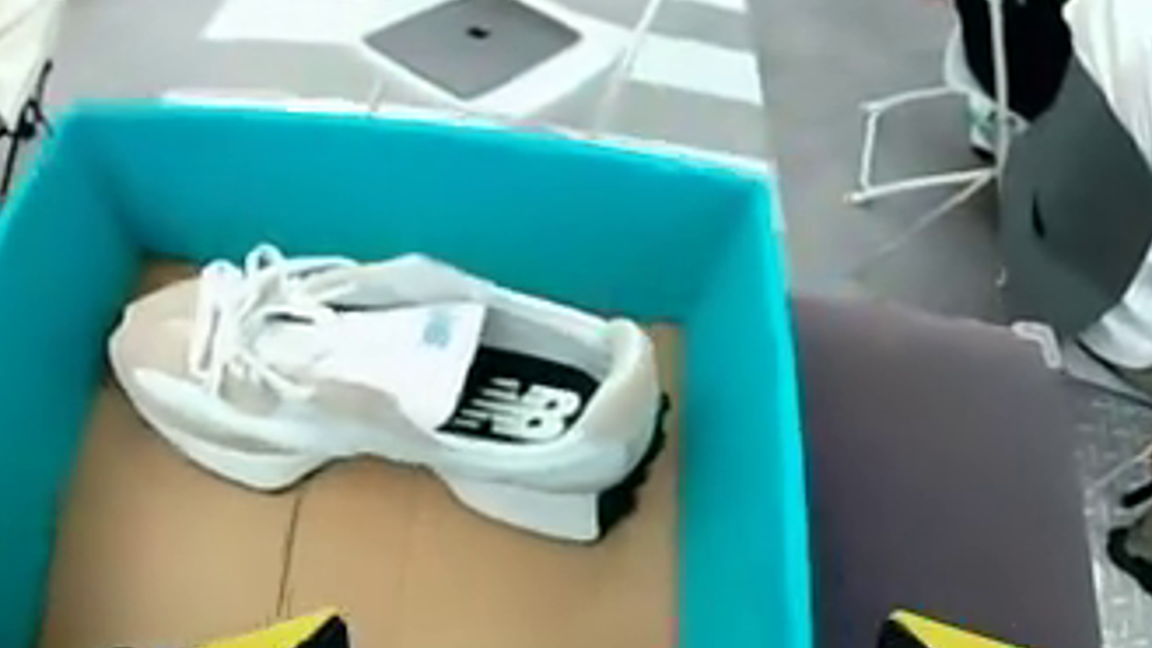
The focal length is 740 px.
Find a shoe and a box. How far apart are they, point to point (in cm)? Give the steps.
Shoe: at (390, 387), depth ≈ 29.3 cm
Box: at (751, 544), depth ≈ 29.8 cm
Gap in the image plane ≈ 16.3 cm
Depth gap = 29.8 - 29.3 = 0.5 cm
Straight-line distance = √(gap in the image plane² + depth gap²) = √(16.3² + 0.5²) = 16.3 cm
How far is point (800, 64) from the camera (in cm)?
195.2
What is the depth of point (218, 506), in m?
0.348
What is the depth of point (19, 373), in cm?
27.8
